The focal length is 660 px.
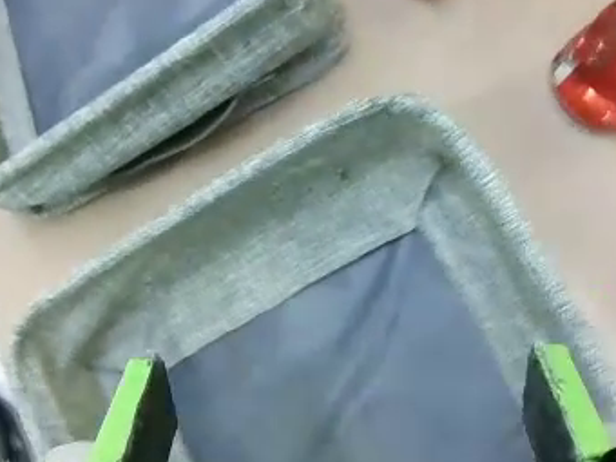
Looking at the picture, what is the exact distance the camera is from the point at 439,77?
0.34m

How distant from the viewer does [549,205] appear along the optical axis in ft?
1.05

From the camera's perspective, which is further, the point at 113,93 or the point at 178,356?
the point at 178,356

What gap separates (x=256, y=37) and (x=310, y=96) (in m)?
0.07

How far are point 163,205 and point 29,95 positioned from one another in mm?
122

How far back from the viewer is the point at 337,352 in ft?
1.05

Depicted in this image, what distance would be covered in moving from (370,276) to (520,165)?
0.10 meters

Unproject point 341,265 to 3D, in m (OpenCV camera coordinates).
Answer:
(0.016, 0.017, 0.322)

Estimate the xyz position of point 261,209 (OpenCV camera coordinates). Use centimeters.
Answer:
(-2.2, -1.0, 30.8)

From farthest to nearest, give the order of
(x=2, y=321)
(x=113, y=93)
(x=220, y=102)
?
(x=2, y=321)
(x=220, y=102)
(x=113, y=93)

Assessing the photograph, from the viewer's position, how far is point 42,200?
323 millimetres

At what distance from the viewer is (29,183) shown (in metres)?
0.30

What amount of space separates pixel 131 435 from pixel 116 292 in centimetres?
19.9

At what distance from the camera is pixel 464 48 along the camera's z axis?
340 mm

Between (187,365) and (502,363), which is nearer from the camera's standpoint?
(502,363)

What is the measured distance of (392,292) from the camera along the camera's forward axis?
31.7 centimetres

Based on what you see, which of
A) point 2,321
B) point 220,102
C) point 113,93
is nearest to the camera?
point 113,93

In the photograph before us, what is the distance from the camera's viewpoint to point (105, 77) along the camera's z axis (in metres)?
0.37

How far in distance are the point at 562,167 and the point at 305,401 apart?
6.93 inches

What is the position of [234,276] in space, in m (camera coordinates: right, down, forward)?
(-0.037, 0.023, 0.329)

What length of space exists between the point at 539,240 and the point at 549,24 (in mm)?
120

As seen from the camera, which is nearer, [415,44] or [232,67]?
[232,67]

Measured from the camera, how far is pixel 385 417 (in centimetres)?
31.0
